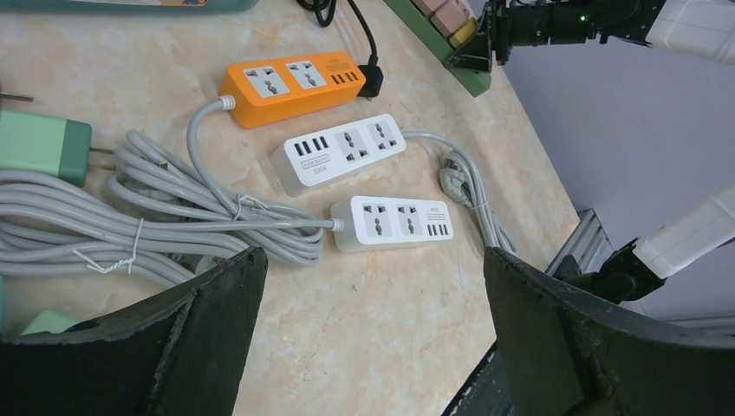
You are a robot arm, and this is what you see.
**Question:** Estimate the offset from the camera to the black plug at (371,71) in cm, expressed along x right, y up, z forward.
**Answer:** (-0.3, 16.4, 44.9)

